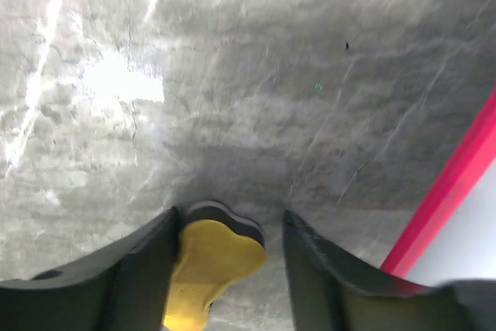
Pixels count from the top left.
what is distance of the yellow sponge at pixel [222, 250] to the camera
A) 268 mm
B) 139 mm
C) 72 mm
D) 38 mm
B) 139 mm

